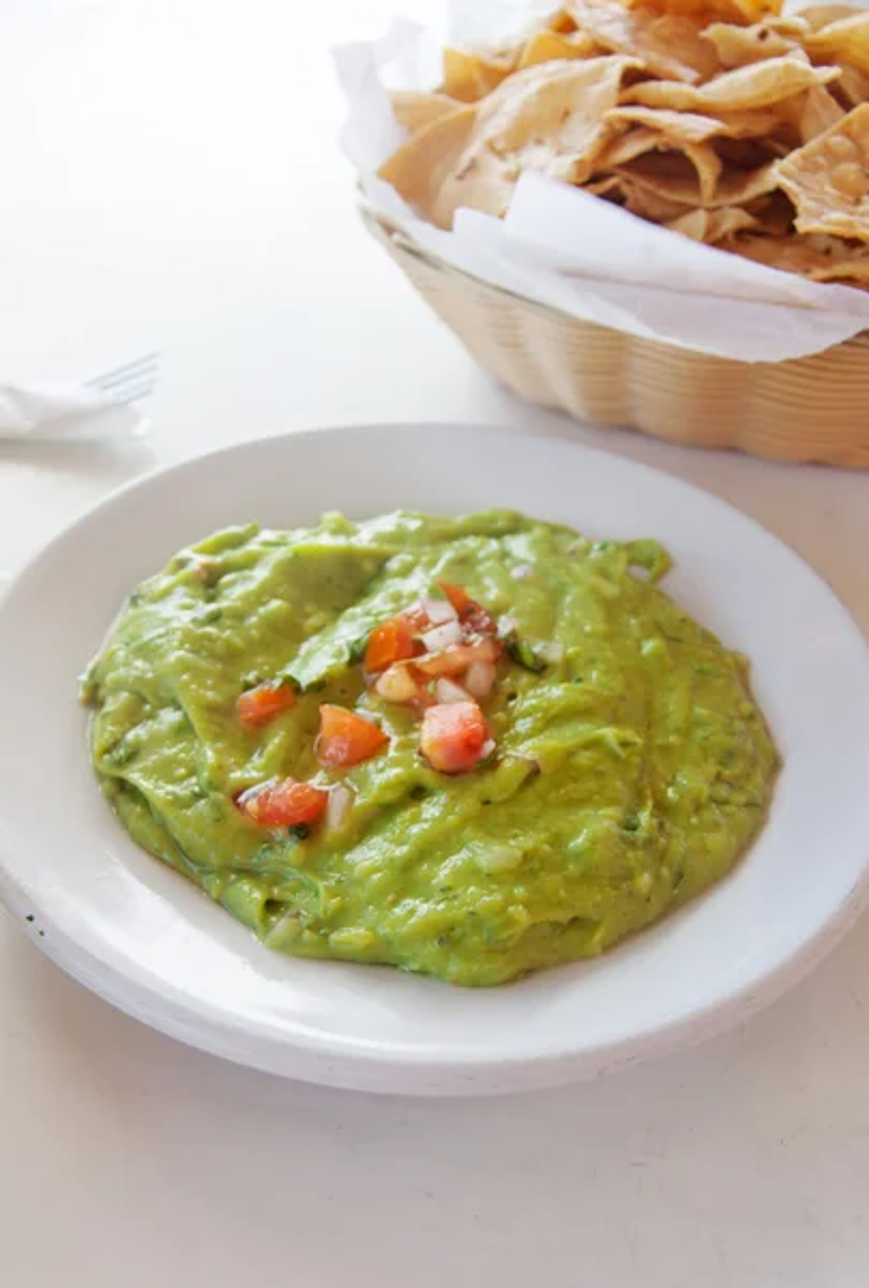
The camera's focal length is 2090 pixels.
Is the guacamole or the tortilla chip at (509, 138) the nearer one?

the guacamole

Work out how far the diced tomato at (284, 803) is from the guacamole at (430, 737).

about 3.5cm

Check which is bigger: the guacamole or the diced tomato at (284, 803).

the guacamole

